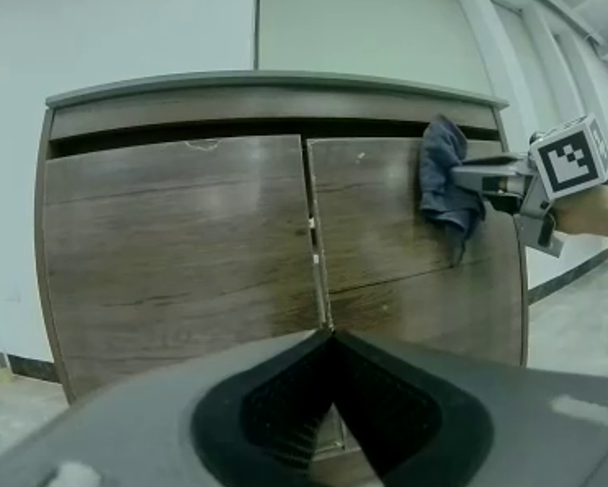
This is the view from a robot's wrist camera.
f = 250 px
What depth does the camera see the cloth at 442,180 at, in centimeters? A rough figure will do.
30 centimeters
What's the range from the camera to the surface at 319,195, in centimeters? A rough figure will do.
30 centimeters
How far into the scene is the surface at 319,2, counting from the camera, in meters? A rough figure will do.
0.99 meters
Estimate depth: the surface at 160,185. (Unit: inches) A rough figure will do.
11 inches
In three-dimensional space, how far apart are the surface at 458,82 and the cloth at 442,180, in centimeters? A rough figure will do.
141 centimeters
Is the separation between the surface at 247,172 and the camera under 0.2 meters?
no
